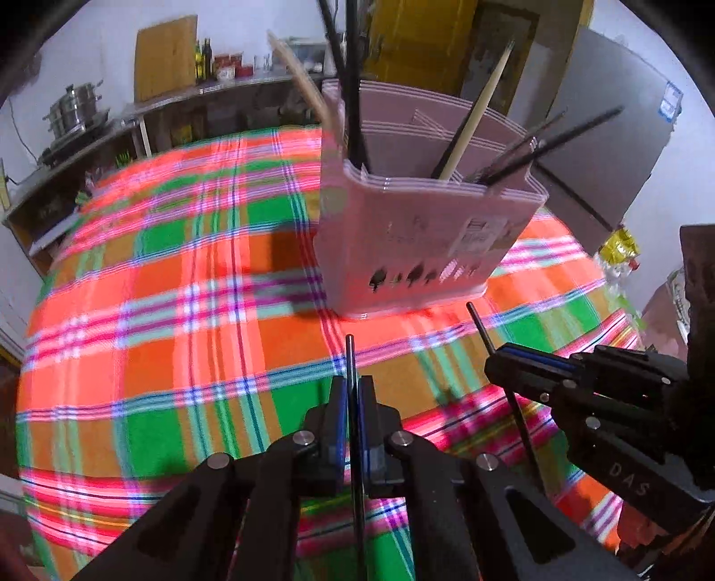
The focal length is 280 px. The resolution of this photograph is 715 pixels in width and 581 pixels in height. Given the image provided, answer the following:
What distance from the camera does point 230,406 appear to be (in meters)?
0.15

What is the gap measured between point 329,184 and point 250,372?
127 millimetres

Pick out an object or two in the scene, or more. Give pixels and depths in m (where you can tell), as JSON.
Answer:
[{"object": "grey fridge", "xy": [603, 157]}, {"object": "pink divided utensil basket", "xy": [416, 233], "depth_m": 0.147}, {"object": "black chopstick", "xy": [350, 358]}, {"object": "plaid tablecloth", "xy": [179, 313], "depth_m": 0.175}, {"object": "wooden board", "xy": [166, 58]}]

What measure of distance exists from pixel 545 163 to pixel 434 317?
3.773 feet

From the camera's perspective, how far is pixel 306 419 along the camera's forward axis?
9.2 cm

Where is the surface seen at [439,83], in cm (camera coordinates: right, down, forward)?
(57.9, -155.6, 131.5)

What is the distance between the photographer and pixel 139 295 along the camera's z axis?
0.18 metres

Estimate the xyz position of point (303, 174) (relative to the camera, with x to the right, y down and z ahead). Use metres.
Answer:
(-0.058, -0.157, 0.282)

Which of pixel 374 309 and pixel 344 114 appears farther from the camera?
pixel 374 309

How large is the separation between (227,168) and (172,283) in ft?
0.63

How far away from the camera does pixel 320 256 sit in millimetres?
217

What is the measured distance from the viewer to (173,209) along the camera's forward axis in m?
0.23

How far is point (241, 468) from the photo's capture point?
0.221 ft

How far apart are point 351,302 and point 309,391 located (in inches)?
2.64

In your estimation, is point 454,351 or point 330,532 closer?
point 330,532

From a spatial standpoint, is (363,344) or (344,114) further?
(363,344)

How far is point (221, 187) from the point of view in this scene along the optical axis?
0.855 ft

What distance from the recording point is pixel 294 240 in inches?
9.06
